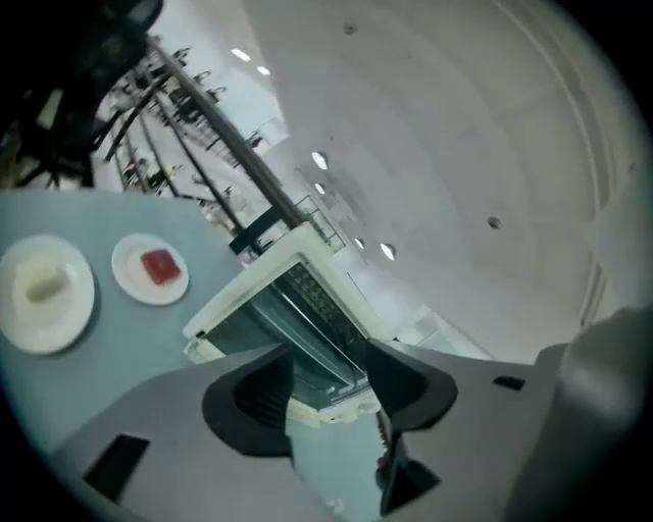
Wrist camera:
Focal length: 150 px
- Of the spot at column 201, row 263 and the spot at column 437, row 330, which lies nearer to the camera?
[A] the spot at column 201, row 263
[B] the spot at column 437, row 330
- A
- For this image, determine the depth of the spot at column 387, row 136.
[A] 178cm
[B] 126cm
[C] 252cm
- C
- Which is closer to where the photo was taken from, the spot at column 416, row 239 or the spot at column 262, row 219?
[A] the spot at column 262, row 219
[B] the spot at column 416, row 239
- A
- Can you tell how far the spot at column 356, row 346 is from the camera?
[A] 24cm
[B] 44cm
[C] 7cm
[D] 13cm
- A
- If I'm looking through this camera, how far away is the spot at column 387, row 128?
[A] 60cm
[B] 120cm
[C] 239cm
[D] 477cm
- C
